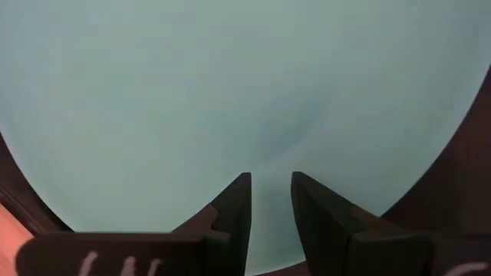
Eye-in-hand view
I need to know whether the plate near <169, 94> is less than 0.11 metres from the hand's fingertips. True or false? True.
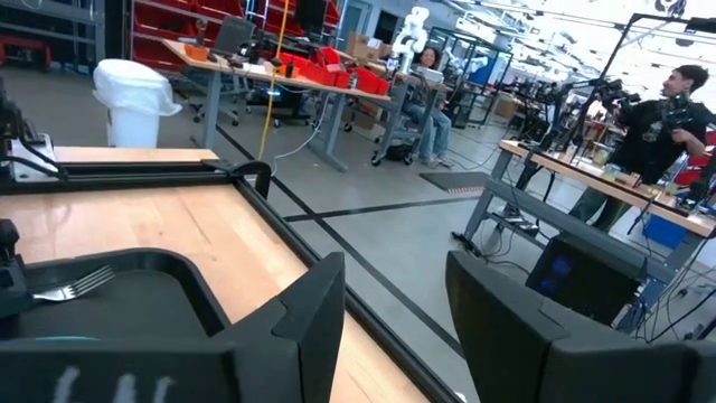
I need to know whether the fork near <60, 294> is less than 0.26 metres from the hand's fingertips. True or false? False.
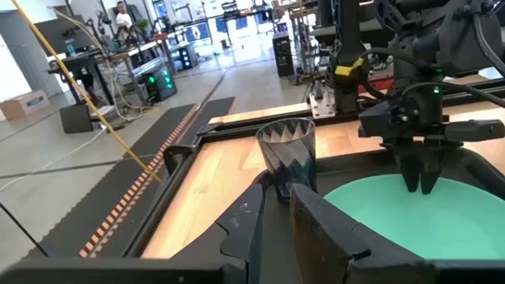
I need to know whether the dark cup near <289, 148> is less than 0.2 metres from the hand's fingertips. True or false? False.
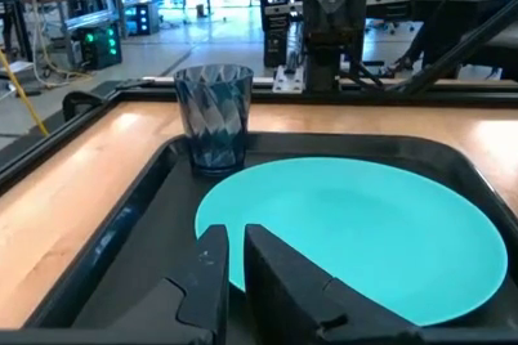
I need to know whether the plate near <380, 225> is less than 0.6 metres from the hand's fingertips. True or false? True.
